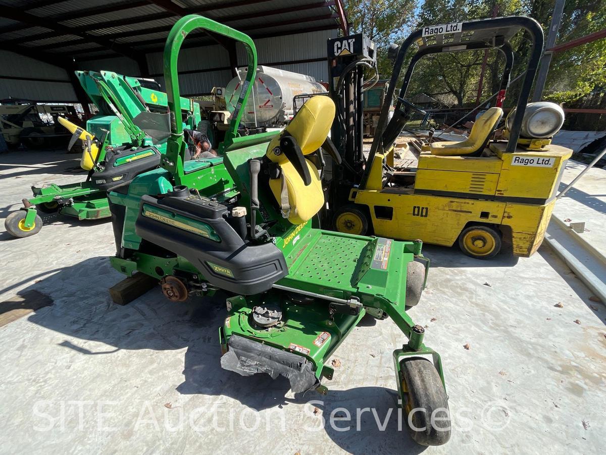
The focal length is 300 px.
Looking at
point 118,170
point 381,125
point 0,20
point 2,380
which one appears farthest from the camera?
point 0,20

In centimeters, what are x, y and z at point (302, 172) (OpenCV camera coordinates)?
(0, -51, 276)

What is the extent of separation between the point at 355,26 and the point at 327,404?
96.1 ft

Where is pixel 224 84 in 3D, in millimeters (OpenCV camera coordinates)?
(-5295, -9620, 20391)

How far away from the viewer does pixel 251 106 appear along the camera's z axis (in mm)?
11984

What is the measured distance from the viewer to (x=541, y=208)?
3.85 meters

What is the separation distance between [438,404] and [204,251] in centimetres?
206

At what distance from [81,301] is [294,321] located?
2.88m

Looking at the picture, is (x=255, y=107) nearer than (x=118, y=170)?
No

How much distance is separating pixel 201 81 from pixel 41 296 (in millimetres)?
20376

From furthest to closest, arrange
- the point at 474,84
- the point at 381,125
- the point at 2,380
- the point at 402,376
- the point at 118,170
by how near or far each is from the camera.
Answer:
the point at 474,84 > the point at 118,170 > the point at 381,125 > the point at 2,380 > the point at 402,376

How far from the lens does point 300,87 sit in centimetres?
1346

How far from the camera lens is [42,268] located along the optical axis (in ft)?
14.9

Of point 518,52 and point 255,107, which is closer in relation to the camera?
point 255,107

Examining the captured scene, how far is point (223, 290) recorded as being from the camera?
371 centimetres

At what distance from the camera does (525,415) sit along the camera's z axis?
2.33 meters

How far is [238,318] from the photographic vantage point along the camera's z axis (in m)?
2.71

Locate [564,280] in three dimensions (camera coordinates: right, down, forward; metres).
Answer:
(3.40, 0.69, 3.93)

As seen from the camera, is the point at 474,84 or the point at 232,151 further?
the point at 474,84

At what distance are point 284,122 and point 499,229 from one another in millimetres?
9422

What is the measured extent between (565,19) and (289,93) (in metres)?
15.7

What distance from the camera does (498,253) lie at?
457cm

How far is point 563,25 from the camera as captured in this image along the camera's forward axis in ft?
52.0
